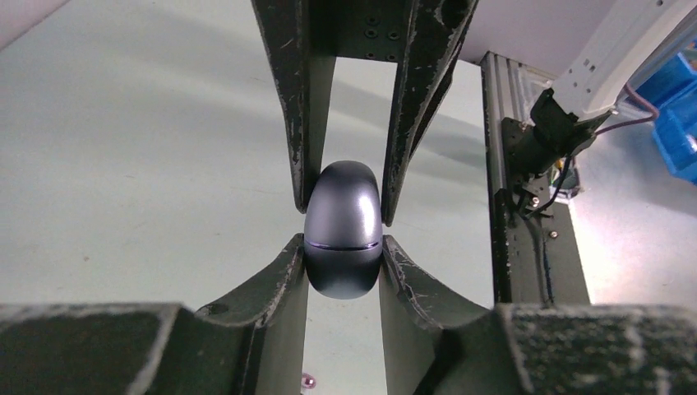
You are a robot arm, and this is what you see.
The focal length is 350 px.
Which of pixel (334,263) and pixel (498,265) is at the greater distance from the camera? -> pixel (498,265)
What's the distance to pixel (232,122) from the camera position, in m? -> 0.493 metres
What is the depth value of pixel (143,209), in m? -> 0.395 metres
If I'm looking through this camera, how far away is pixel (475,68), in m? -> 0.723 metres
what is distance between pixel (232,122) and pixel (498,265)
(in m) -> 0.416 metres
